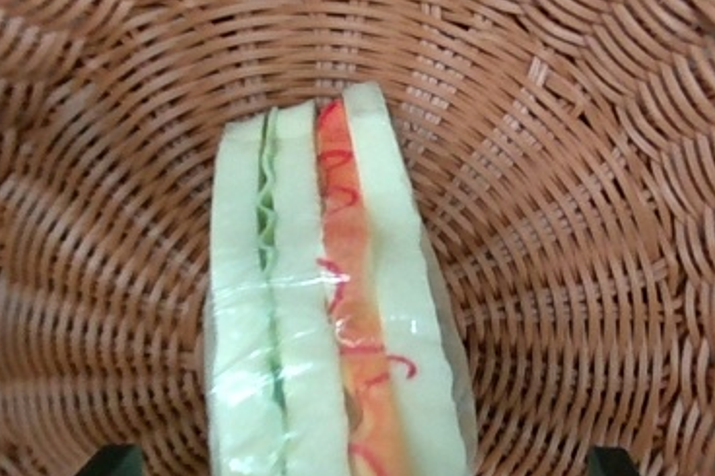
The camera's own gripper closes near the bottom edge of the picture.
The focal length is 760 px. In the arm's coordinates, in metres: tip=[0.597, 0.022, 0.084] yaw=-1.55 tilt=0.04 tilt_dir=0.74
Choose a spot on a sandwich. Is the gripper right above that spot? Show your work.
Sandwich: pixel (342, 420)
Spot straight below the gripper: (371, 459)
Offset right in the picture ≈ -0.004 m
Offset up in the picture ≈ 0.015 m
Picture right, in the arm's axes = (cos(yaw), sin(yaw)) = (cos(-1.55), sin(-1.55)) = (0.021, -1.000)
Picture up, in the arm's axes = (-sin(yaw), cos(yaw)) = (1.000, 0.021)
Move = offset right * picture right + offset up * picture up = -0.004 * (0.021, -1.000) + 0.015 * (1.000, 0.021) = (0.015, 0.004) m
Goal = tip + move = (0.597, 0.022) + (0.015, 0.004) = (0.612, 0.026) m
Distance to move = sqrt(0.015^2 + 0.004^2) = 0.016 m
Lined up (within 0.02 m)? 0.016 < 0.02, so yes
